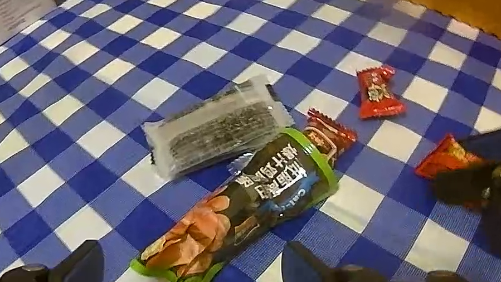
Would a leftward swipe starting at the brown-red candy @ (328, 135), as seen by the camera, head toward the grey seaweed packet @ (217, 126)?
=> Yes.
If the grey seaweed packet @ (217, 126) is tapped gently on its left side as the camera sees it, so it shifts a bit, are the brown-red candy @ (328, 135) and the grey seaweed packet @ (217, 126) closer together or further apart afterwards?
=> Closer together.
